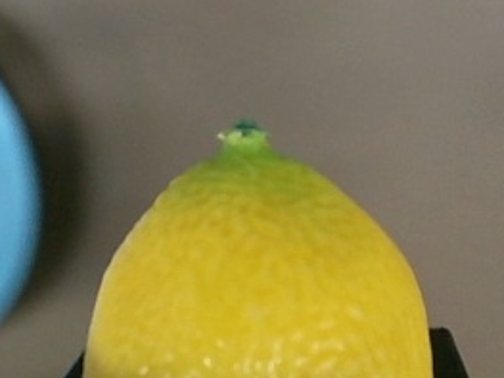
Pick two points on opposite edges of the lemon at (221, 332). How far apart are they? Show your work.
Real size ≈ 5.7 cm
Edge pixels: (91, 332), (426, 332)
Size in pixels = 426 − 91 = 335 px
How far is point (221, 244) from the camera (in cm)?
12.1
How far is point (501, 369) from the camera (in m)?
0.384
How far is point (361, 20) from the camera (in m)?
0.345
